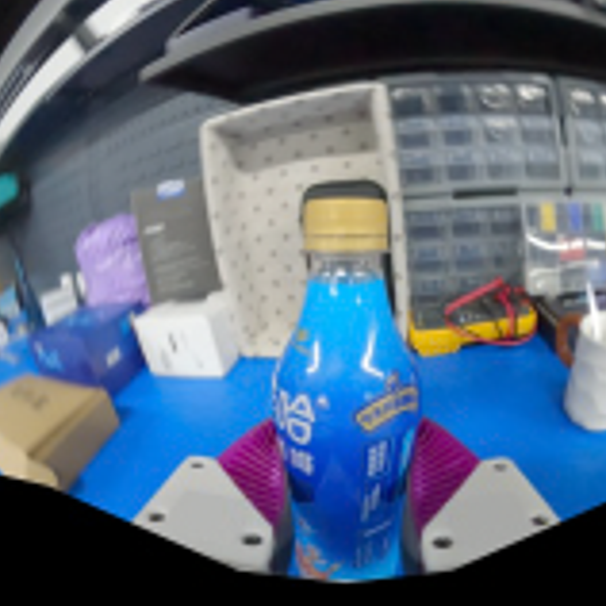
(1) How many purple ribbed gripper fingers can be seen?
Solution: There are two purple ribbed gripper fingers.
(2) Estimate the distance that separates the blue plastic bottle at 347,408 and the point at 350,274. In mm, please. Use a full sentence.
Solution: As the crow flies, the blue plastic bottle at 347,408 to the point at 350,274 is 39 mm.
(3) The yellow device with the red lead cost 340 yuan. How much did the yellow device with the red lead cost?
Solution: 340 yuan.
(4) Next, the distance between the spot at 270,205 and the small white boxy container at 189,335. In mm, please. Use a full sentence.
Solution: From the spot at 270,205 to the small white boxy container at 189,335 it is 224 mm.
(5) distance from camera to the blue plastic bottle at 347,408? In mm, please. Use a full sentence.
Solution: From the viewpoint of this photo, the blue plastic bottle at 347,408 is 91 mm away.
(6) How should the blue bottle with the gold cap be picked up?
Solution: Grip it around the body with gentle, even pressure and keep it upright so the plastic isn't crushed.
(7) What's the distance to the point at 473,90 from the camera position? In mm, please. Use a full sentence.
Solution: From where the picture was taken, the point at 473,90 is about 352 mm away.
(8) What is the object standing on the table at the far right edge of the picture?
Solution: It is a white, faceted, cup-like container.
